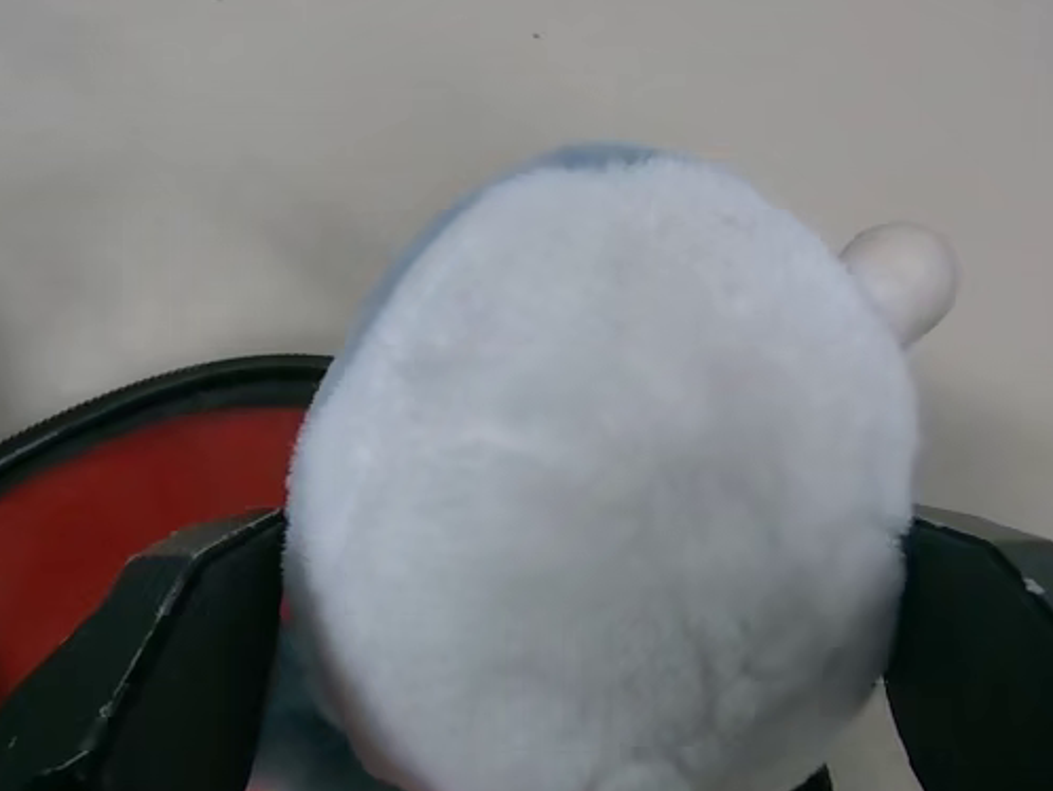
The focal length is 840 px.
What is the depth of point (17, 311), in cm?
19.0
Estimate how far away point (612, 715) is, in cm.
7.8
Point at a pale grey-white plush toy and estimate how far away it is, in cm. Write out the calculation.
Position in the image: (618, 510)
Edges: (289, 486), (899, 593)
Size in pixels = sqrt((899 - 289)^2 + (593 - 486)^2) = 619 px
Actual size ≈ 6.3 cm
Depth = focal length * actual size / size in pixels = 840 * 6.3 / 619 = 8.5 cm
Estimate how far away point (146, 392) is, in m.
0.161
